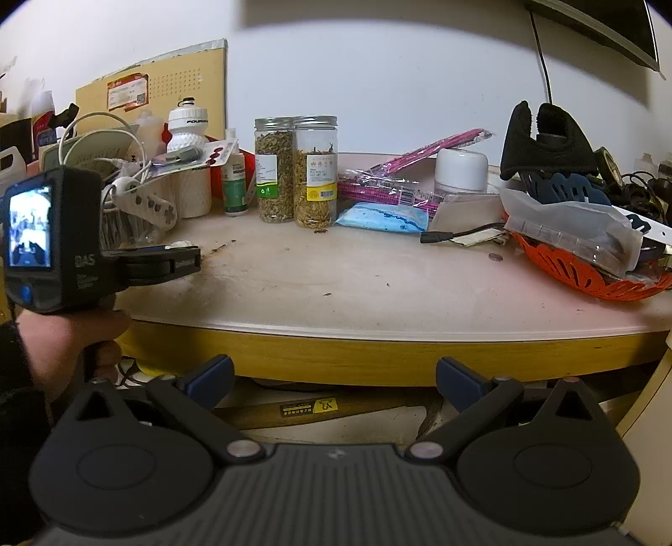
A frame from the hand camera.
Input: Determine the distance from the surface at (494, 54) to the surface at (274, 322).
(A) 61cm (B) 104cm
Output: (A)
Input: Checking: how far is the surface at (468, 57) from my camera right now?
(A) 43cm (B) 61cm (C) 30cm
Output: (A)
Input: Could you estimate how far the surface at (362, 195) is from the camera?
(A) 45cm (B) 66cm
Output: (A)
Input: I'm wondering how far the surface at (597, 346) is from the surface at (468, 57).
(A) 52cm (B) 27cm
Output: (A)
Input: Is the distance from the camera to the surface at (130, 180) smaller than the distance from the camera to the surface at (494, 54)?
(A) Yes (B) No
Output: (A)
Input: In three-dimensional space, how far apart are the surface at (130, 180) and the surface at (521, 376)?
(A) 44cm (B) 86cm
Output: (A)
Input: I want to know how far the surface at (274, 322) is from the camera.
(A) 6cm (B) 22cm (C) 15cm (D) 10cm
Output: (B)
